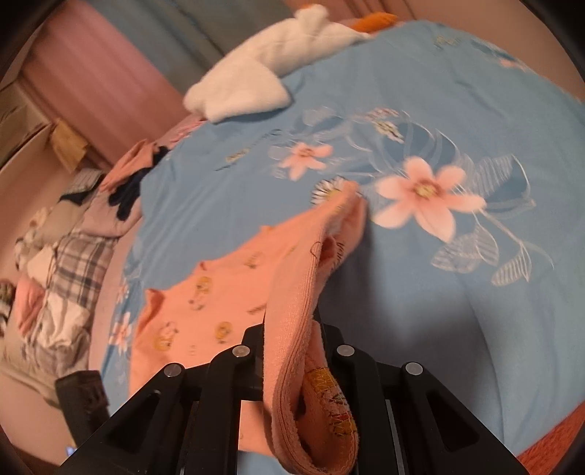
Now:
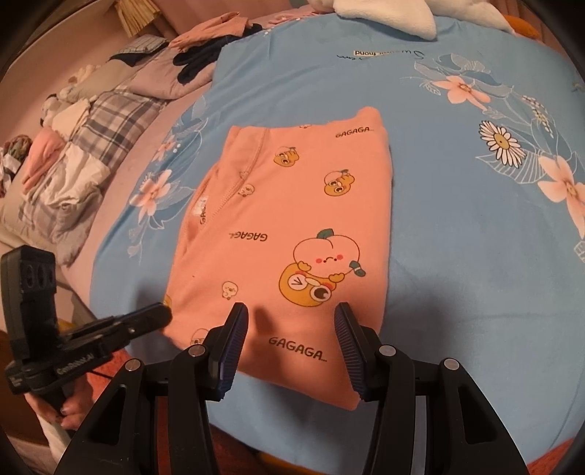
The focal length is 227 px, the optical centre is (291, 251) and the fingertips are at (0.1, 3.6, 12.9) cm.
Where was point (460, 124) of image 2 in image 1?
[297, 199]
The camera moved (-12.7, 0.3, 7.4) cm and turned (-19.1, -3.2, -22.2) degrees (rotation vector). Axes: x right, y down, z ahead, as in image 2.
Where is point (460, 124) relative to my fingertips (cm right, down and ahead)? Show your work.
In image 1: (297, 199)
Lens distortion: too large to triangulate
Estimated depth ≈ 17.1 cm
Right of the camera ≈ 19.0 cm
Down from the camera ≈ -14.3 cm
From the fingertips = (right, down, depth) - fingertips = (19.0, -14.3, 17.1) - (0.1, 3.6, 12.9) = (18.9, -17.9, 4.2) cm
Between the fingers? no
